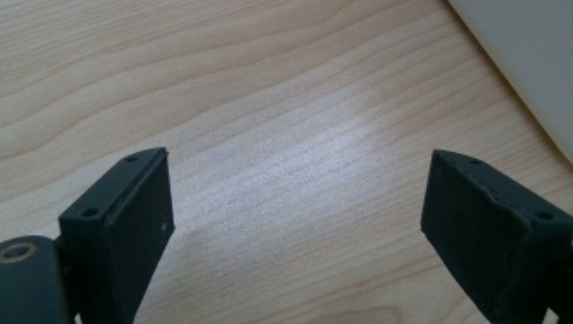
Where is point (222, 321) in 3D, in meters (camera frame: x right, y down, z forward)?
(-0.021, 0.052, 0.118)

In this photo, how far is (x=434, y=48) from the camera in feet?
0.572

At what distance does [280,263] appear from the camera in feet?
0.419

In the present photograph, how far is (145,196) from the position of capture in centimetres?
8.5

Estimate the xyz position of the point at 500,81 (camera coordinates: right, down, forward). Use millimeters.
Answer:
(97, -37, 172)

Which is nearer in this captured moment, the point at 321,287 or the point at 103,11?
the point at 321,287

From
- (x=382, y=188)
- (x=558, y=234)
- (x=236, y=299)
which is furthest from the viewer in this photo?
(x=382, y=188)

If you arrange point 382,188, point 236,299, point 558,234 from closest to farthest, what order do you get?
point 558,234 < point 236,299 < point 382,188

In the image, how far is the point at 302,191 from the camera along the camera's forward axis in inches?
5.48

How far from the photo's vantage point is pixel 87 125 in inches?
5.44

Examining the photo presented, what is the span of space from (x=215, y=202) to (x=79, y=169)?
0.168 feet

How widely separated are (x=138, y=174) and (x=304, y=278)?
0.227 ft

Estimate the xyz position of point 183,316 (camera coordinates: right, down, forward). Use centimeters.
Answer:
(-3.4, 5.0, 11.7)

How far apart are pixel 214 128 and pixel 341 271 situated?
72mm

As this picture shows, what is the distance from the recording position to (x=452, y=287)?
0.132 meters

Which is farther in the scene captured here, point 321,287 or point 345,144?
point 345,144

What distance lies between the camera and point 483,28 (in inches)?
6.69

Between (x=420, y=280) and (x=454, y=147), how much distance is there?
58 millimetres

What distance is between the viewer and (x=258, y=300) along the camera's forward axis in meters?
0.122

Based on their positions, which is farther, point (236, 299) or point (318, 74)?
point (318, 74)

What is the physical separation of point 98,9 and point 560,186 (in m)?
0.209

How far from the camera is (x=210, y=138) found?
0.143 m

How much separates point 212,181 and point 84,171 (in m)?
0.046
